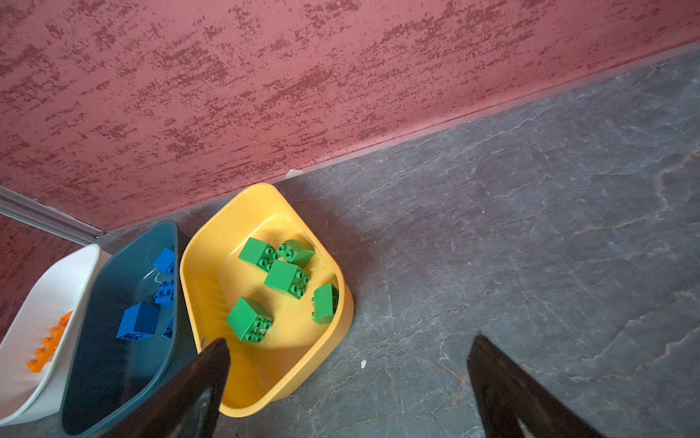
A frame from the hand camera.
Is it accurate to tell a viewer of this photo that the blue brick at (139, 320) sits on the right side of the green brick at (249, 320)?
No

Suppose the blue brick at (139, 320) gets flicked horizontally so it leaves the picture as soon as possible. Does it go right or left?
Left

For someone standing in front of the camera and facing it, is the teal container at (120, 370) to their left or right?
Right

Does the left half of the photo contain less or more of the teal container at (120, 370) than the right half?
More

